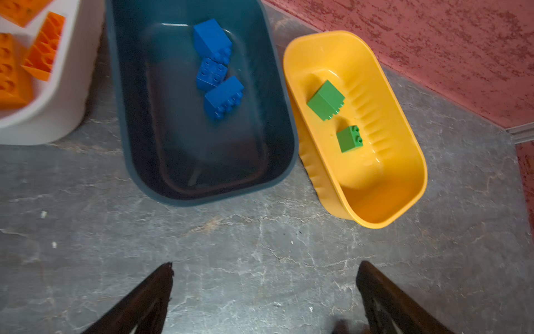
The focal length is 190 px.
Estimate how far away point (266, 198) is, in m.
0.253
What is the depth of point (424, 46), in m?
0.370
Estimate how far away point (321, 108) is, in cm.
28.9
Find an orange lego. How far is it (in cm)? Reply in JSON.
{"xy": [43, 59], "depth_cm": 18.4}
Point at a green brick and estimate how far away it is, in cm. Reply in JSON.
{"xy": [349, 138], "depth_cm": 28.5}
